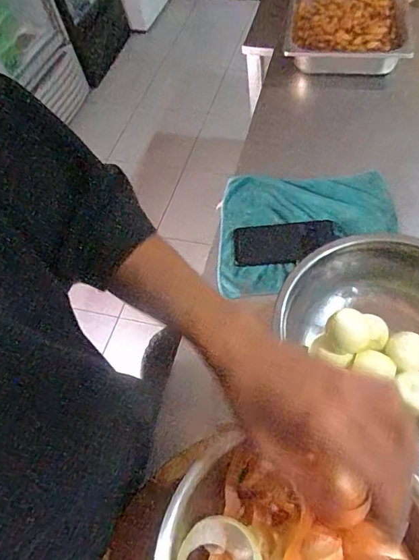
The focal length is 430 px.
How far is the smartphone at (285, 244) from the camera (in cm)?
72.4
